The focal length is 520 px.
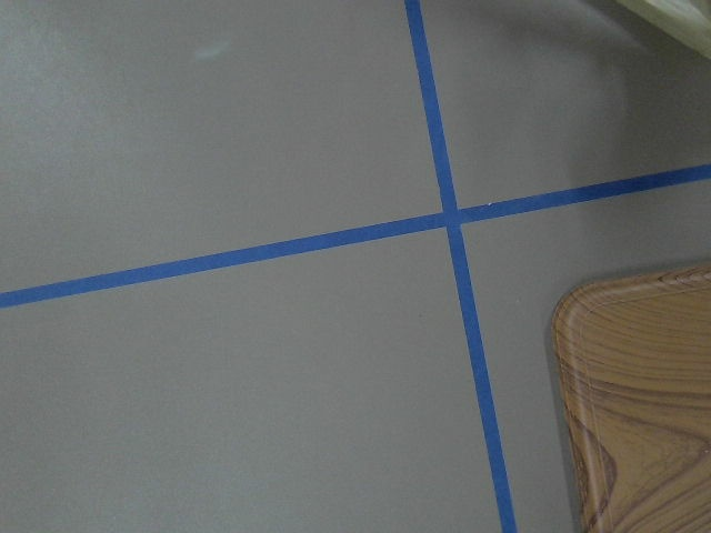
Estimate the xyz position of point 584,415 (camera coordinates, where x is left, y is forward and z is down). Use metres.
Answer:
(-0.149, 0.334, 0.096)

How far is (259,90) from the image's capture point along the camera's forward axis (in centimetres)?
35.3

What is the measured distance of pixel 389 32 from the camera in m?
0.352

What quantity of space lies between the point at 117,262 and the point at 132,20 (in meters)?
0.167

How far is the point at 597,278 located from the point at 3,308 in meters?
0.407

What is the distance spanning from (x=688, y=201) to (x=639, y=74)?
0.304 feet

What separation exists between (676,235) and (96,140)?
402mm

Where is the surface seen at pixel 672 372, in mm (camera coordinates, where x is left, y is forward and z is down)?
(-205, 333, 67)

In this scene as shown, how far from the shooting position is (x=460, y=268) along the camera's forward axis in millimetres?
351

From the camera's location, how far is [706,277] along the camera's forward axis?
1.099 feet

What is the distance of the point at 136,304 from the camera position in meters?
0.353

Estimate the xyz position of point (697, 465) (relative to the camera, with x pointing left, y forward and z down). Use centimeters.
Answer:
(-22.1, 33.2, 12.8)

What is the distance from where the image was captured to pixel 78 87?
13.92 inches

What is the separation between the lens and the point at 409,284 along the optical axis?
35.1cm

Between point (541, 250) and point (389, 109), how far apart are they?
0.141 m

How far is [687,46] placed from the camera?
35.0 centimetres

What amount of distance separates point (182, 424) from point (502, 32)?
0.346 meters

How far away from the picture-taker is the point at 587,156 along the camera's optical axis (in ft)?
1.152
